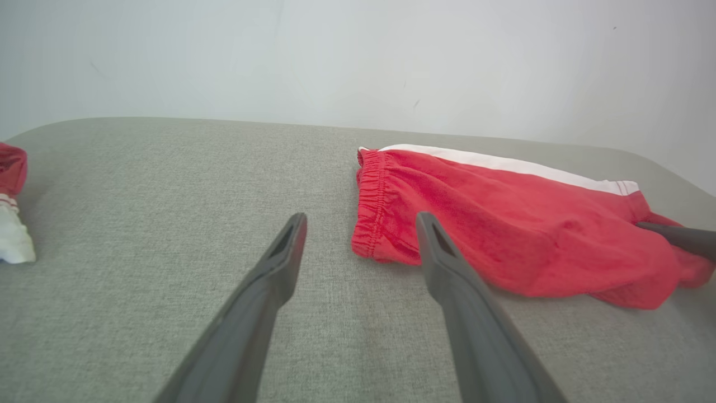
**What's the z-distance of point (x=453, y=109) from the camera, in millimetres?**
Its depth is about 594 millimetres.

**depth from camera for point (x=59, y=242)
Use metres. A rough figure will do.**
About 0.18 metres from the camera.

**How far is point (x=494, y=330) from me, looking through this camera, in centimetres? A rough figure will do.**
Roughly 6 centimetres.

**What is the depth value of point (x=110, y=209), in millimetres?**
Looks like 207 millimetres.

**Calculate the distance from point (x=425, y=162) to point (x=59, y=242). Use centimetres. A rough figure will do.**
Looks like 28 centimetres.

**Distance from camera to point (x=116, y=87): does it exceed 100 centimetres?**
No

